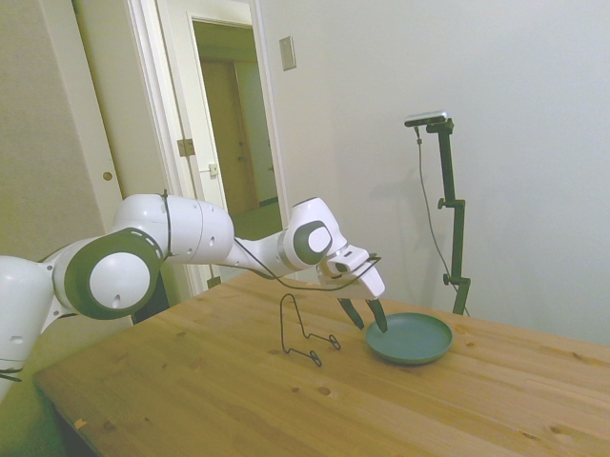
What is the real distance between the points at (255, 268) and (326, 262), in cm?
15.6
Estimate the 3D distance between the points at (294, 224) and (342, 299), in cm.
25.9
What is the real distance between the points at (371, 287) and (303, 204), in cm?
22.8
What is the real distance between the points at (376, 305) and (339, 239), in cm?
16.9
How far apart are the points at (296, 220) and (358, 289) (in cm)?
20.9
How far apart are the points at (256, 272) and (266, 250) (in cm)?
5.9
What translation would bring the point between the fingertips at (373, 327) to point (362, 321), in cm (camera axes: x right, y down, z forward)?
-2.0, -0.5, 3.6
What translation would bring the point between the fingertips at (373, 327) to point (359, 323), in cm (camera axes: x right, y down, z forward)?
-2.7, -0.1, 3.1
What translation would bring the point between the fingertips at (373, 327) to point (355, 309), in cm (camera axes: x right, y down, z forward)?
-3.7, -3.4, 3.1
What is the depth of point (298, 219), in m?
0.79
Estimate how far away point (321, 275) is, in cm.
93.3
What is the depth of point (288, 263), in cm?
77.3
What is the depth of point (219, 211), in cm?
61.4
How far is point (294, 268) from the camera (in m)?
0.78
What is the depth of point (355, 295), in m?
0.85
